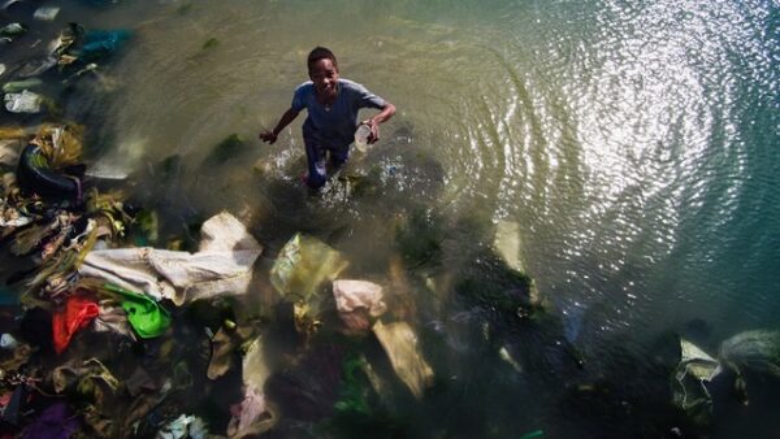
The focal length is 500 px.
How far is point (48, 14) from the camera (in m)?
6.758
